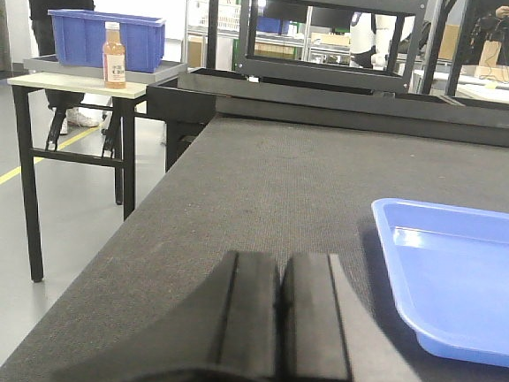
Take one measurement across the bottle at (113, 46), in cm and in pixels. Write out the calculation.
True size ~ 19.9 cm
Edge pixels: (113, 22), (114, 87)
Apparent size = sqrt((114 - 113)**2 + (87 - 22)**2) = 65 px
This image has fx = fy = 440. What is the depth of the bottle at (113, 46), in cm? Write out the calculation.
Depth = focal length * true size / apparent size = 440 * 19.9 / 65 = 134.7 cm
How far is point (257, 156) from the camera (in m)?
0.76
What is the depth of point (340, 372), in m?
0.07
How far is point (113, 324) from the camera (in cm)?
32.2
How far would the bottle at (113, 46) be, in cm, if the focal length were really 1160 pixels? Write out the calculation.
Depth = focal length * true size / apparent size = 1160 * 19.9 / 65 = 355.1 cm
